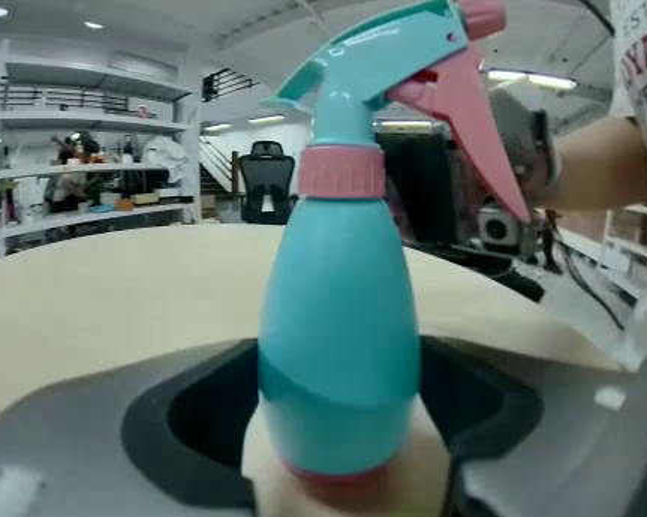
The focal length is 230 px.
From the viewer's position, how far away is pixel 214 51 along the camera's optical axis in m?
2.153

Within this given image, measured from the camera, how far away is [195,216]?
2401 millimetres

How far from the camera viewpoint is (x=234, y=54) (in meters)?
2.456

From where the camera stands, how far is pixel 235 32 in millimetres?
1979

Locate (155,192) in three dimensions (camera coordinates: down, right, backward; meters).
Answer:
(-0.604, -1.673, -1.887)

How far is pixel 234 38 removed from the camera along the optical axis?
202.0 cm

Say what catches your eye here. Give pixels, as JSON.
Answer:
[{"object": "pink collar", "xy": [342, 170]}]

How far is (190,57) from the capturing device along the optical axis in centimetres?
195.2

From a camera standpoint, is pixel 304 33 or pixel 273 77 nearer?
pixel 304 33

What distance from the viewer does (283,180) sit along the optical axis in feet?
6.448

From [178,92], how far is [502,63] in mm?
4294

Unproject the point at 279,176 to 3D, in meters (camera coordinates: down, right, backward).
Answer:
(-0.739, -0.406, -1.932)

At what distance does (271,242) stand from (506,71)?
3.466 meters

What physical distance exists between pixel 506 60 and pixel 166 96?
4.475 meters

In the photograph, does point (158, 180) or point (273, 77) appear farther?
point (273, 77)

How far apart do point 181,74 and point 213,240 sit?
10.015 ft

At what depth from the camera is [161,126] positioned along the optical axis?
1693mm

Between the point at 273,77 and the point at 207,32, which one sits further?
the point at 273,77
